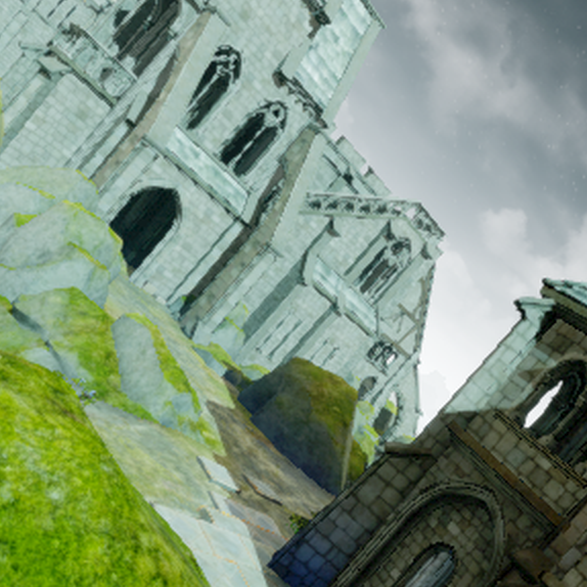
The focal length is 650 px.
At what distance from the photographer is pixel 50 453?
7.34 ft

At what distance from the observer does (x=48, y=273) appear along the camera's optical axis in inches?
852

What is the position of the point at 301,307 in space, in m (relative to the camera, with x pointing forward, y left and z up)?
(38.84, -0.69, -1.04)

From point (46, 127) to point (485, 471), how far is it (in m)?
25.5

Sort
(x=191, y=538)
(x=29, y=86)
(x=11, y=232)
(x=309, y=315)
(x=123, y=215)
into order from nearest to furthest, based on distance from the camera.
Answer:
(x=191, y=538)
(x=11, y=232)
(x=29, y=86)
(x=309, y=315)
(x=123, y=215)

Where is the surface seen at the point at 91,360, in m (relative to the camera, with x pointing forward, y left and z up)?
(18.95, 5.38, -1.99)

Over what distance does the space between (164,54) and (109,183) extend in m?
7.25

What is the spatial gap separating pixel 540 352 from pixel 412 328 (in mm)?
36108

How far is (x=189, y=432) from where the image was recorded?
62.3 feet

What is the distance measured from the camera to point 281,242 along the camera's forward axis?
3169 centimetres

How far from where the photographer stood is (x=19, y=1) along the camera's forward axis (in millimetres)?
61372

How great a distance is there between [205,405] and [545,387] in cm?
1349

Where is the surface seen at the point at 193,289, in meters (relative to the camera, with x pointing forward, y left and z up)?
(34.85, 4.82, -0.04)

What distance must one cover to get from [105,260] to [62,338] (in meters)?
4.75

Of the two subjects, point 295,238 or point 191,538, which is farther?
point 295,238

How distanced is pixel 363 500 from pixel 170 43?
2413 centimetres

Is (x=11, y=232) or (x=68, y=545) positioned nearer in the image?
(x=68, y=545)

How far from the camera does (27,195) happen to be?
25.6 m

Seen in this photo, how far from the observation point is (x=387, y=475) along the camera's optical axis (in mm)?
13306

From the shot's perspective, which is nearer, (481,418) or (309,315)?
(481,418)

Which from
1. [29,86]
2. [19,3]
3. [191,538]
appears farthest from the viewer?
[19,3]

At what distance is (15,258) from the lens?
74.3 ft

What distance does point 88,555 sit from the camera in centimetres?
206
